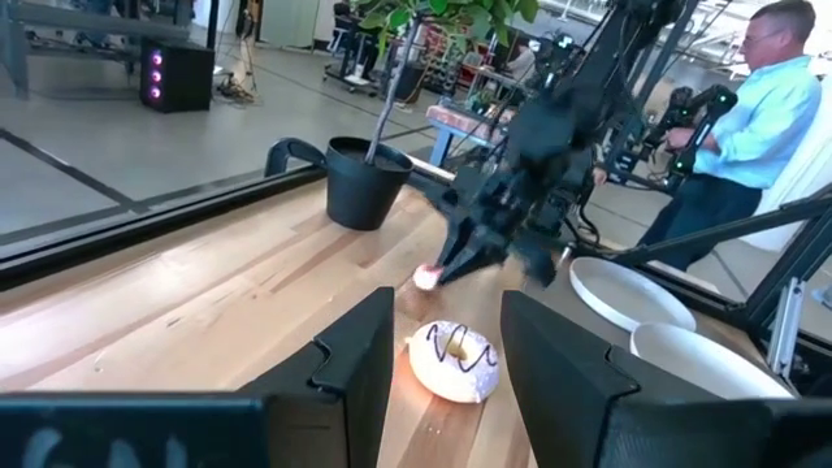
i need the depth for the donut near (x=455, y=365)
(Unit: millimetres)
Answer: The depth is 367 millimetres.
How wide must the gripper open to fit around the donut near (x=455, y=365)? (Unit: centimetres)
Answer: 8.0 centimetres
